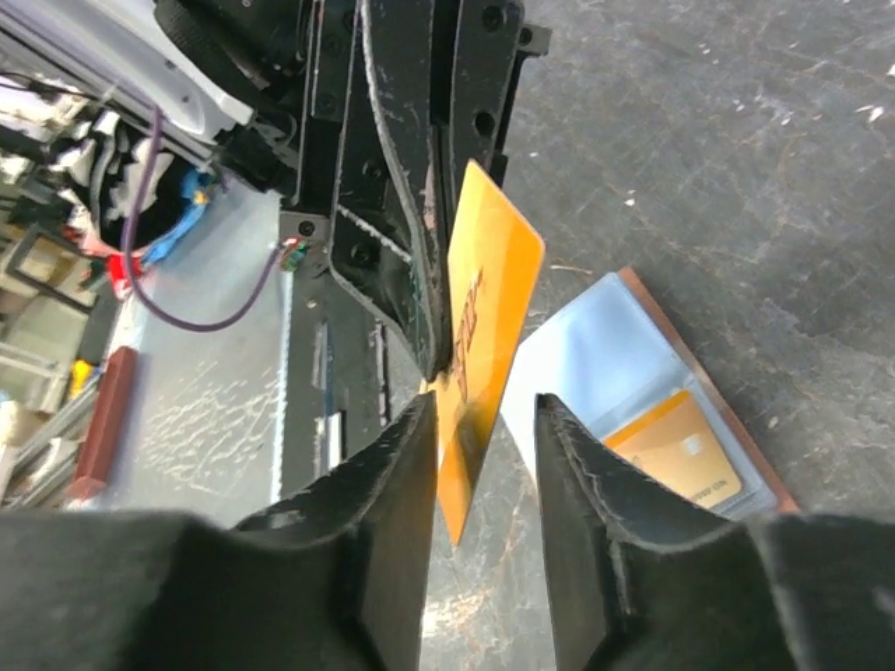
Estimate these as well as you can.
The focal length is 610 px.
By how much, and which way, is the orange-yellow card at (x=497, y=245) off to the side of the gripper?
Answer: Right 0.003 metres
How far ahead of the fingertips, along the gripper's axis, is the orange-yellow card at (x=497, y=245)?
Answer: ~0.018 metres
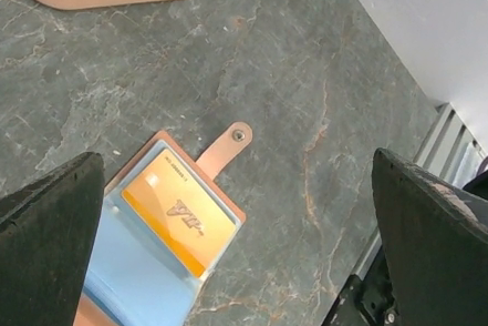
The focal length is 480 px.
By how much, and which way, is the orange-yellow credit card off to the side of the gripper?
Answer: Left 0.053 metres
How far ahead of the fingertips, along the gripper's axis, is the orange-yellow credit card?
Answer: ~0.091 metres
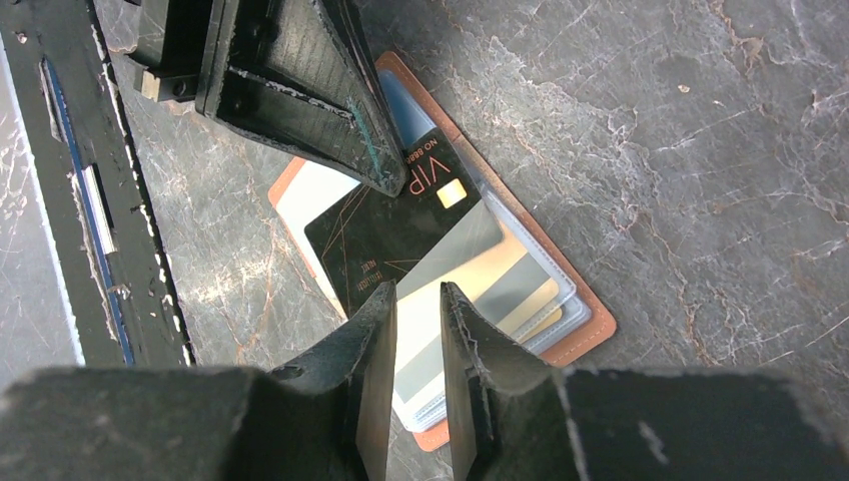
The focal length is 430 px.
By how much, and which way, is the black VIP card off to the side of the gripper?
Answer: Left 0.019 metres
How far ahead of the fingertips, along the gripper's axis, is the black VIP card?
Answer: ~0.044 metres
